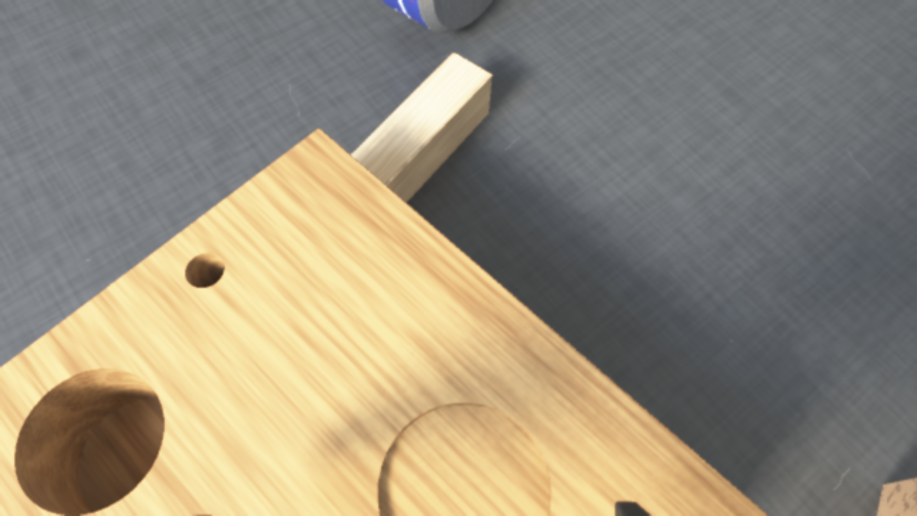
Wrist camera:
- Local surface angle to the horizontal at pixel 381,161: 0 degrees
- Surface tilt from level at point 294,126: 0 degrees
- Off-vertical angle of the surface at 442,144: 0 degrees
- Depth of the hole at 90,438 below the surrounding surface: 3.3 cm
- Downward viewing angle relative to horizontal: 64 degrees
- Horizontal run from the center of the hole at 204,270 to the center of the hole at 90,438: 5.4 cm
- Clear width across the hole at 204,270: 1.2 cm
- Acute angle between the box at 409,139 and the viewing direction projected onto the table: 34 degrees
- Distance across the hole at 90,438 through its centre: 3.8 cm
